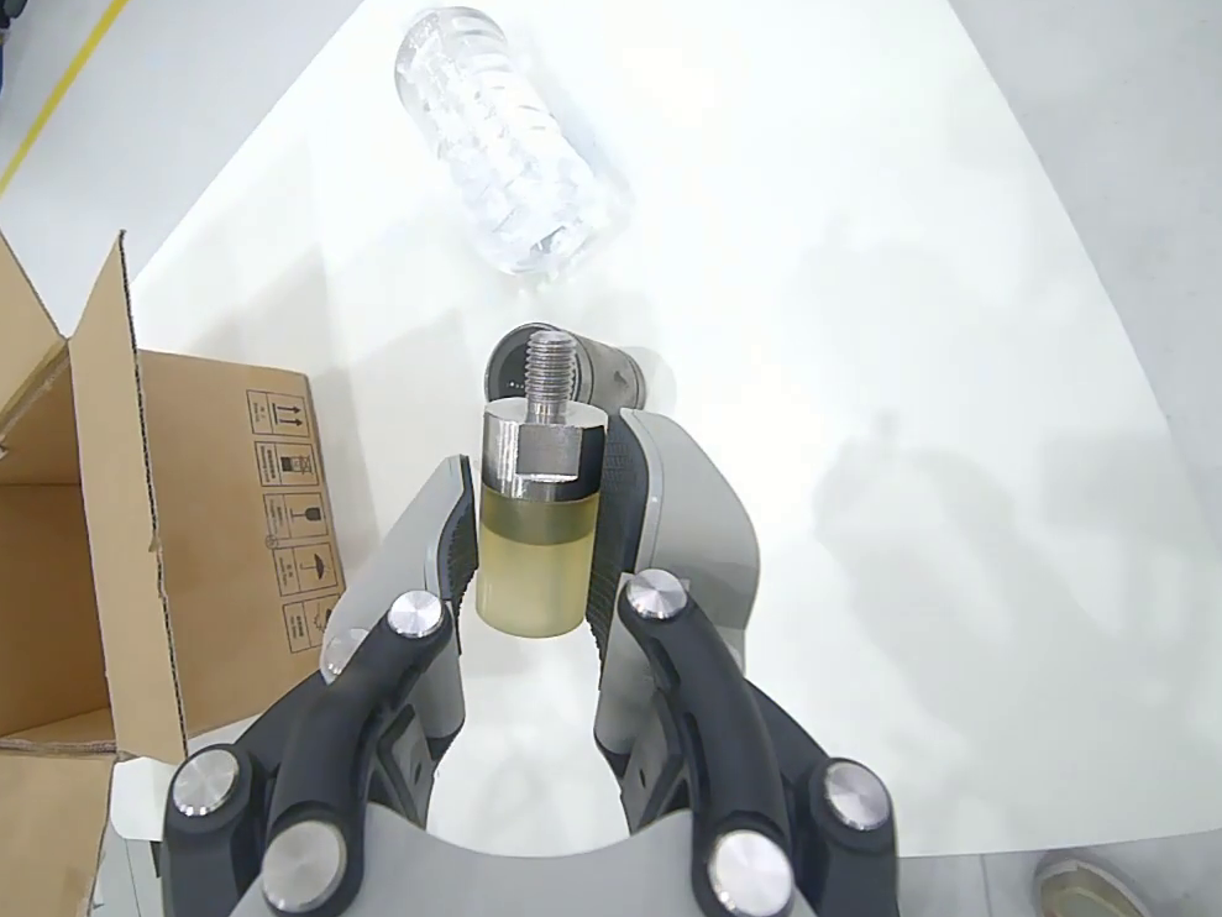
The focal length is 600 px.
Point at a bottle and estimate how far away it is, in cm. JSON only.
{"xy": [535, 204], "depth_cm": 31.1}
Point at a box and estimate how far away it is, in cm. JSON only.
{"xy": [124, 571], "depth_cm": 26.6}
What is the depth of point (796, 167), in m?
0.27
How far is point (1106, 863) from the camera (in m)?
0.61
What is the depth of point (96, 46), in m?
2.38
